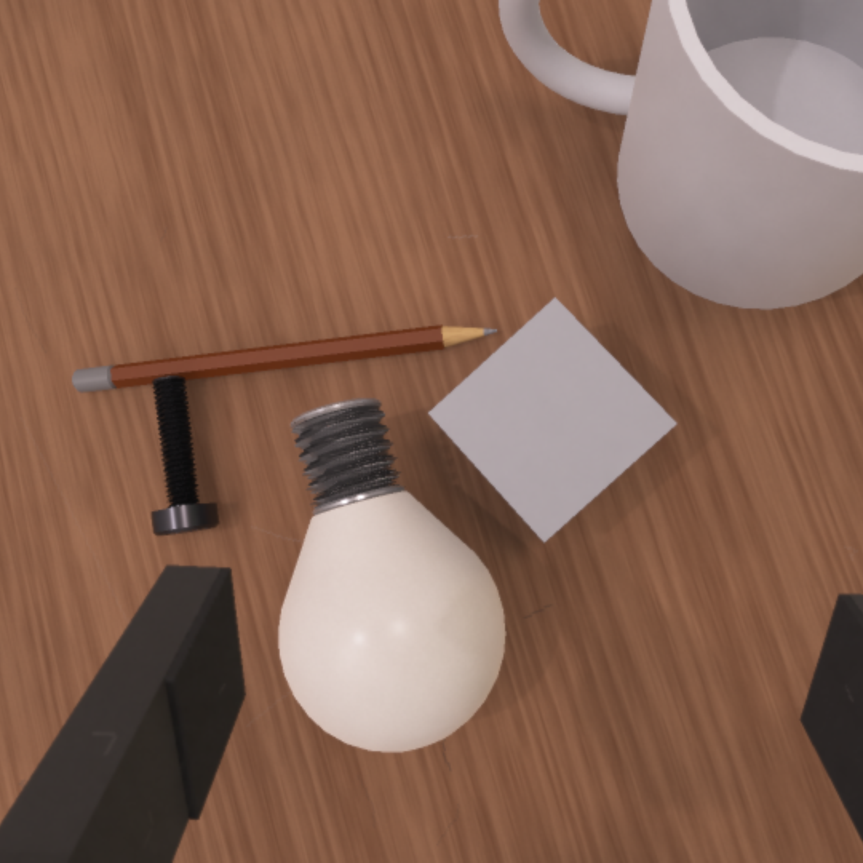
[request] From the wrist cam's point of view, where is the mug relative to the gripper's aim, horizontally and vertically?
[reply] right 92 millimetres and up 70 millimetres
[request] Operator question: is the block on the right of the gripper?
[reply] yes
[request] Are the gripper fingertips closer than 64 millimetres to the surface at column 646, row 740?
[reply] no
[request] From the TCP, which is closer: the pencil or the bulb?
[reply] the bulb
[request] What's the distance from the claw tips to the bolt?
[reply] 152 millimetres
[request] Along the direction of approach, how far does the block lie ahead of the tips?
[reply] 85 millimetres
